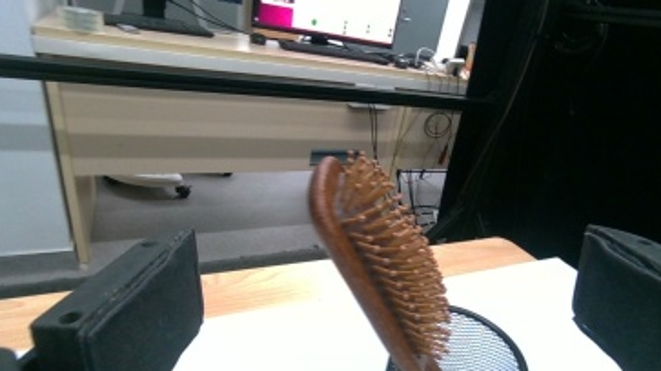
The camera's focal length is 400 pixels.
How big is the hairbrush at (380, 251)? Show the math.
Physical size: about 12.5 cm
Endpoints: (325, 158), (442, 355)
Size in pixels = sqrt((442 - 325)^2 + (355 - 158)^2) = 229 px
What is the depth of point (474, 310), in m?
0.460
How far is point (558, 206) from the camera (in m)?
1.430
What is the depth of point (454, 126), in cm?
172.9
